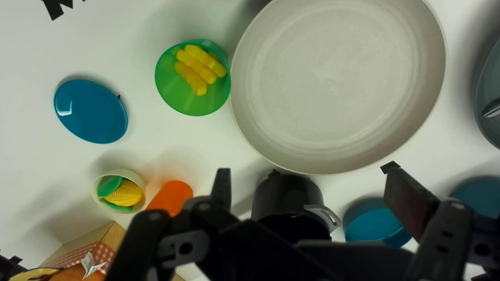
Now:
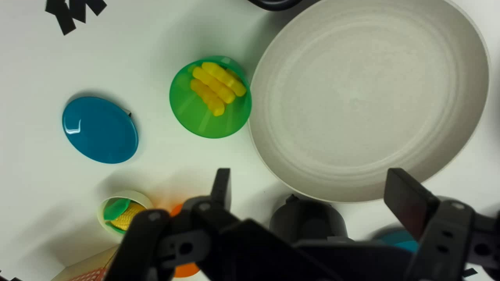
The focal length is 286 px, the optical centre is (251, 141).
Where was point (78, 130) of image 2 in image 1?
[69, 112]
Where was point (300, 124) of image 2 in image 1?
[279, 103]
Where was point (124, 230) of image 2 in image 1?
[117, 205]
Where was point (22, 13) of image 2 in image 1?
out of view
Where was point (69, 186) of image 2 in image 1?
[63, 166]
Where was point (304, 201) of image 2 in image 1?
[285, 175]
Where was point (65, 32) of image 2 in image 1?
[53, 18]
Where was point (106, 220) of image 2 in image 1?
[100, 197]
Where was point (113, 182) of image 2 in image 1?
[105, 161]
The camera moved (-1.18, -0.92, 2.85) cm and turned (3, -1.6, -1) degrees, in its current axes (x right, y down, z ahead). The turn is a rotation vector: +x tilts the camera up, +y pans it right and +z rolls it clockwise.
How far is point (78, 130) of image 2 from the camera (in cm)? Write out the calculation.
Same point in image 1: (69, 112)
Lens distortion: small
With the camera's turn undone = (69, 112) rotated by (-3, 1.6, 1) degrees = (81, 124)
Disparity in y = 124 - 130 = -6 px, too small to triangulate
Depth by eye ~ 37.6 cm
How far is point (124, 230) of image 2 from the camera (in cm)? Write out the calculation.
Same point in image 1: (117, 205)
Lens distortion: small
With the camera's turn undone = (117, 205) rotated by (-3, 1.6, 1) degrees = (124, 218)
Disparity in y = 218 - 230 = -12 px
Pixels from centre = 218 - 141 = 77 px
Depth = (focal length * move down - pixels from centre * move ahead) / disparity = (286 * (-0.92) - 77 * 2.85) / (-12) = (-263.12 - 219.45) / (-12) = -482.57 / (-12) = 40.2 cm
